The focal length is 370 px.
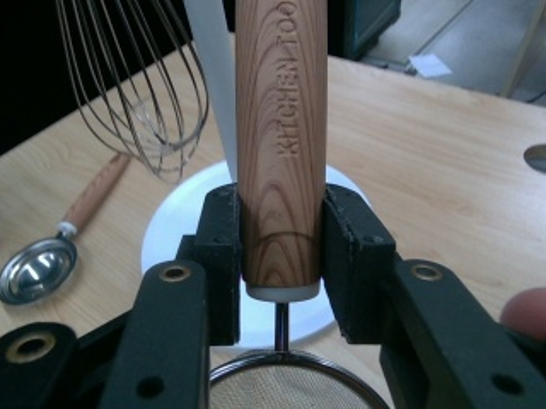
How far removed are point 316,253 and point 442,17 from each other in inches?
91.72

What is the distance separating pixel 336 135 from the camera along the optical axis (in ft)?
1.39

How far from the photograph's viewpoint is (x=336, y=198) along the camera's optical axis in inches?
3.78

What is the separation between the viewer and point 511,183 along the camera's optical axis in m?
0.35

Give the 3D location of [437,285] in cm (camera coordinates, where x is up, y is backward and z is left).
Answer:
(-1.5, -7.0, -3.1)

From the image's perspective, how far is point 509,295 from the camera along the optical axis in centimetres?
27.8

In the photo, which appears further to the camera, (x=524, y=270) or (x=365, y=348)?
(x=524, y=270)

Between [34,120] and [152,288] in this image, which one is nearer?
[152,288]

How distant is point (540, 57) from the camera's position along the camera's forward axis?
1631 mm

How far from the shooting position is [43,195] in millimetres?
410

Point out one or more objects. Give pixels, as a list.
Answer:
- wooden-handled round mesh strainer (280, 128)

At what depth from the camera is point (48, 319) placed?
0.30 meters

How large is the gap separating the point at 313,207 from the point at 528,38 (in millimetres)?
1602

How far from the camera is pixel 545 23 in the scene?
4.344ft

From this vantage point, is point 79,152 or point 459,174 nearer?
point 459,174

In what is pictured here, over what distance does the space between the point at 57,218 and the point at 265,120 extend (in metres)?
0.37

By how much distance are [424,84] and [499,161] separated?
0.15 meters

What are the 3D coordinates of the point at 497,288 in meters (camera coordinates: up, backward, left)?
(-0.063, -0.283, -0.168)
